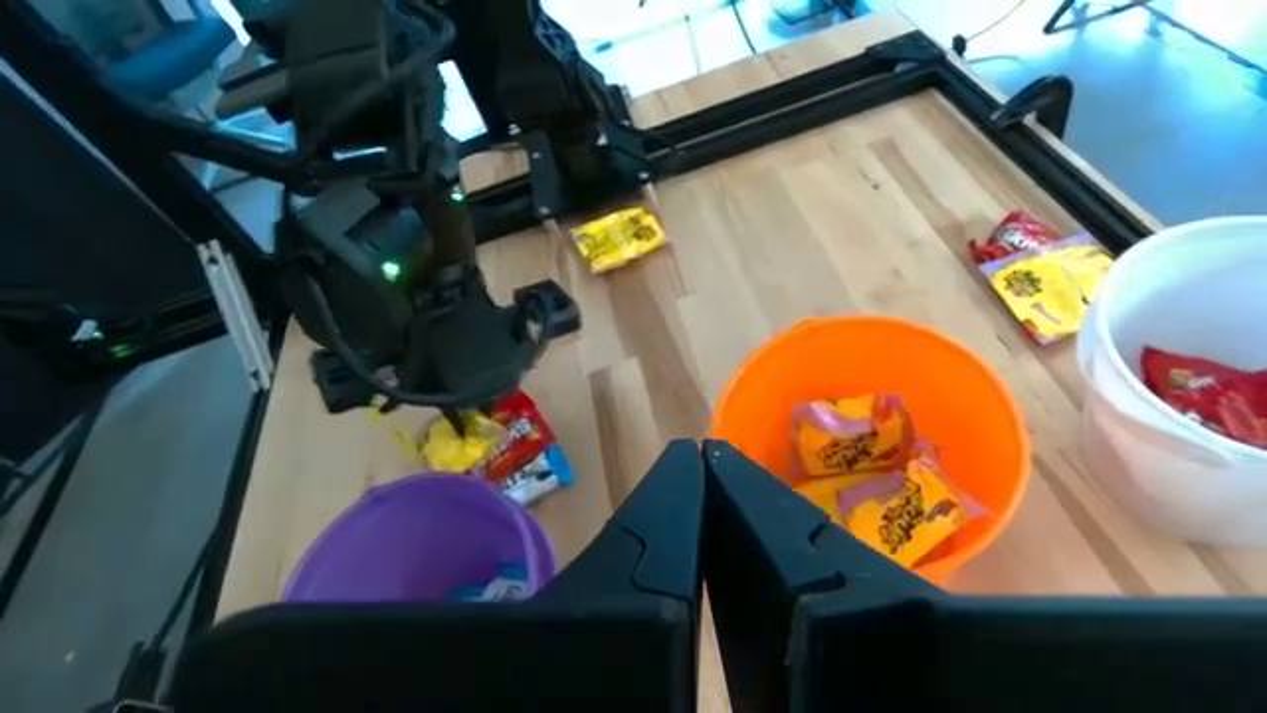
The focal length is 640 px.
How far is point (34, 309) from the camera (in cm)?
67.1
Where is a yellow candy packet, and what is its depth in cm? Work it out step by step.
Position in the image: (622, 236)
Endpoints: (581, 254), (657, 220)
Size in pixels = √((657 - 581)² + (254 - 220)²) = 83 px
Actual size ≈ 8.0 cm
Depth = focal length × actual size / size in pixels = 640 × 8.0 / 83 = 61.7 cm
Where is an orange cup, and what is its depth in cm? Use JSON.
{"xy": [838, 357], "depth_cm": 36.9}
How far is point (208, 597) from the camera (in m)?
0.488
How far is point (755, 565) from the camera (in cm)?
7.2
